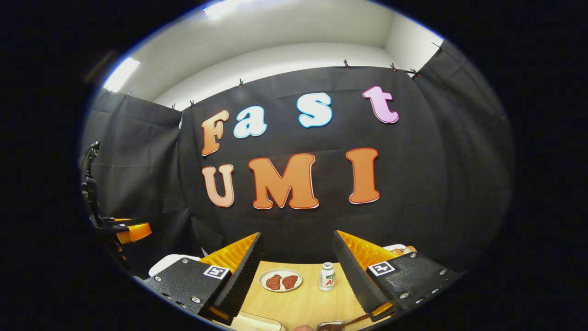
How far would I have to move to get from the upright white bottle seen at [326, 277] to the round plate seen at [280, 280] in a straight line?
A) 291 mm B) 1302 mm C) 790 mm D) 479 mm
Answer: A) 291 mm
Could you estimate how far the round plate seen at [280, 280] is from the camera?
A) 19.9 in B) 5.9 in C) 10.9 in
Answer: A) 19.9 in
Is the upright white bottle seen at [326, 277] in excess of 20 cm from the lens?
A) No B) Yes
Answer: B) Yes
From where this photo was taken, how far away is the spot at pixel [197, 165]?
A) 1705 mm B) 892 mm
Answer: B) 892 mm
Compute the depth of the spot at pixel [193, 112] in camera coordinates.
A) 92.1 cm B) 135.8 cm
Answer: A) 92.1 cm
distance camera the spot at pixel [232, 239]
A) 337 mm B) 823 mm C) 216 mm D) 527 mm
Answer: B) 823 mm
